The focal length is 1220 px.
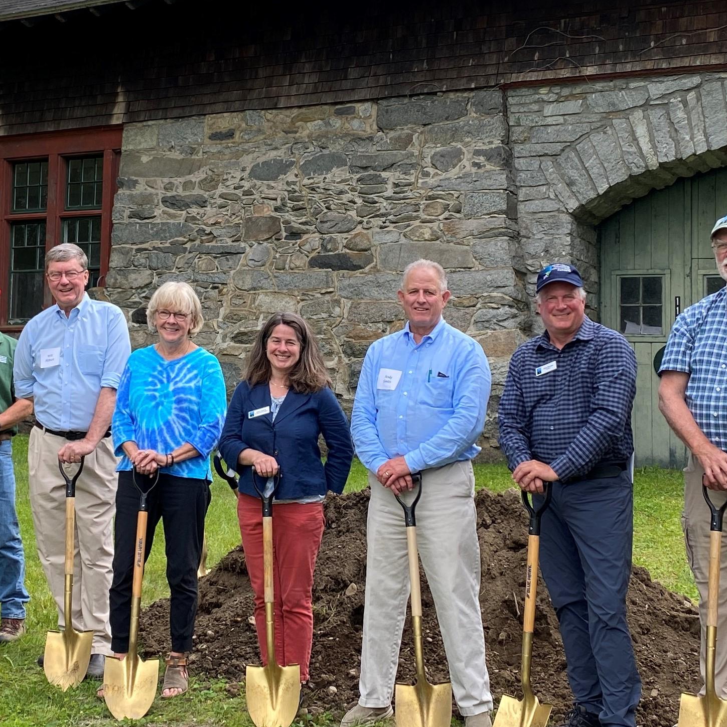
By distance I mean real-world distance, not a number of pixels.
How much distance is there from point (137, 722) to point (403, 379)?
1.66 meters

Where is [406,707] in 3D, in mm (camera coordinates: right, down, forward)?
(154, 1240, 4424)

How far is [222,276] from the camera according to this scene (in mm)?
12735

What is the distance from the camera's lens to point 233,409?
16.3 ft

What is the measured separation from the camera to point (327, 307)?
39.9 ft

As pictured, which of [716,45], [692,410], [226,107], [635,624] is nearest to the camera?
[692,410]

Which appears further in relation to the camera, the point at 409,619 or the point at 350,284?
the point at 350,284

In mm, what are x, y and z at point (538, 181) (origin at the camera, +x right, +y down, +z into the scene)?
(1623, -1692, 11409)

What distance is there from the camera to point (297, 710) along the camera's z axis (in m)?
4.74

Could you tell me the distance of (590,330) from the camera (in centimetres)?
461

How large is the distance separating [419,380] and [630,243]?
7713mm

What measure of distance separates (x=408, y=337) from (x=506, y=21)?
7525 millimetres

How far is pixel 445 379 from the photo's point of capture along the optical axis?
4621mm

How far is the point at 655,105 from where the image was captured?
10.9 m

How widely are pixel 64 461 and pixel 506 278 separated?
668 cm

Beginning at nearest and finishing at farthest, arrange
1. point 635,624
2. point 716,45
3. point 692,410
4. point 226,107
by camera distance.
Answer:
point 692,410
point 635,624
point 716,45
point 226,107

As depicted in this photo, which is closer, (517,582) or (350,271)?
(517,582)

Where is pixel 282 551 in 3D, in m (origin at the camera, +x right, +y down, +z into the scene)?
(-0.33, 0.76, 4.91)

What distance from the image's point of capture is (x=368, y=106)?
39.7 feet

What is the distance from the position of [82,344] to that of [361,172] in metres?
6.95

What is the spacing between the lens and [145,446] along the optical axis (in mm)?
5017

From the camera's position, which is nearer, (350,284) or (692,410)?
(692,410)

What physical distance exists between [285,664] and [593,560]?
4.37 ft
